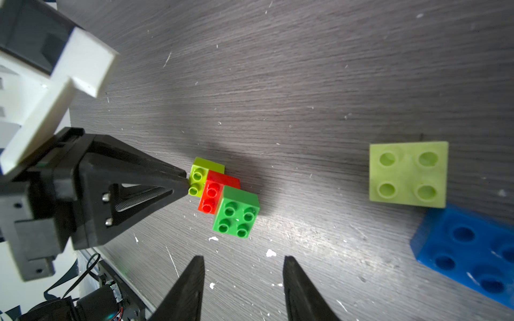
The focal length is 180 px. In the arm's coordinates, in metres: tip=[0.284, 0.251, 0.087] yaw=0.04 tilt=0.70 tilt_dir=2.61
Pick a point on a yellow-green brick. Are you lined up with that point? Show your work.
Yellow-green brick: at (202, 165)
Going straight down, the gripper lands at: (298, 217)
Offset right in the picture ≈ -0.088 m
Offset up in the picture ≈ 0.038 m
Picture right, in the arm's axes = (cos(yaw), sin(yaw)) = (cos(0.04), sin(0.04)) = (0.999, 0.040)
Picture up, in the arm's axes = (-sin(yaw), cos(yaw)) = (-0.040, 0.999)
Move = offset right · picture right + offset up · picture up = -0.088 · (0.999, 0.040) + 0.038 · (-0.040, 0.999) = (-0.089, 0.034) m
Target = tip + move = (0.284, 0.251) + (-0.089, 0.034) = (0.195, 0.285) m
Distance to move = √((-0.089)² + 0.034²) = 0.095 m
Lined up (within 0.02 m)? 0.095 ≥ 0.02, so no
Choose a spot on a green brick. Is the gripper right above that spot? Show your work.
Green brick: at (407, 166)
Going straight down, the gripper lands at: (298, 217)
Offset right in the picture ≈ 0.065 m
Offset up in the picture ≈ 0.048 m
Picture right, in the arm's axes = (cos(yaw), sin(yaw)) = (cos(0.04), sin(0.04)) = (0.999, 0.040)
Picture up, in the arm's axes = (-sin(yaw), cos(yaw)) = (-0.040, 0.999)
Move = offset right · picture right + offset up · picture up = 0.065 · (0.999, 0.040) + 0.048 · (-0.040, 0.999) = (0.063, 0.051) m
Target = tip + move = (0.284, 0.251) + (0.063, 0.051) = (0.347, 0.302) m
Distance to move = √(0.063² + 0.051²) = 0.081 m
Lined up (within 0.02 m)? 0.081 ≥ 0.02, so no
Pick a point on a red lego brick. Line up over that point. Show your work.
Red lego brick: at (218, 179)
Going straight down, the gripper lands at: (298, 217)
Offset right in the picture ≈ -0.064 m
Offset up in the picture ≈ 0.028 m
Picture right, in the arm's axes = (cos(yaw), sin(yaw)) = (cos(0.04), sin(0.04)) = (0.999, 0.040)
Picture up, in the arm's axes = (-sin(yaw), cos(yaw)) = (-0.040, 0.999)
Move = offset right · picture right + offset up · picture up = -0.064 · (0.999, 0.040) + 0.028 · (-0.040, 0.999) = (-0.065, 0.025) m
Target = tip + move = (0.284, 0.251) + (-0.065, 0.025) = (0.219, 0.276) m
Distance to move = √((-0.065)² + 0.025²) = 0.070 m
Lined up before the move (within 0.02 m)? 0.070 ≥ 0.02, so no
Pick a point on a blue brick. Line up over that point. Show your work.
Blue brick: at (461, 243)
Going straight down, the gripper lands at: (298, 217)
Offset right in the picture ≈ 0.088 m
Offset up in the picture ≈ 0.015 m (measured in the arm's xy plane; from this camera angle, the point appears below the landing spot)
Picture right, in the arm's axes = (cos(yaw), sin(yaw)) = (cos(0.04), sin(0.04)) = (0.999, 0.040)
Picture up, in the arm's axes = (-sin(yaw), cos(yaw)) = (-0.040, 0.999)
Move = offset right · picture right + offset up · picture up = 0.088 · (0.999, 0.040) + 0.015 · (-0.040, 0.999) = (0.087, 0.019) m
Target = tip + move = (0.284, 0.251) + (0.087, 0.019) = (0.371, 0.270) m
Distance to move = √(0.087² + 0.019²) = 0.089 m
Lined up before the move (within 0.02 m)? 0.089 ≥ 0.02, so no
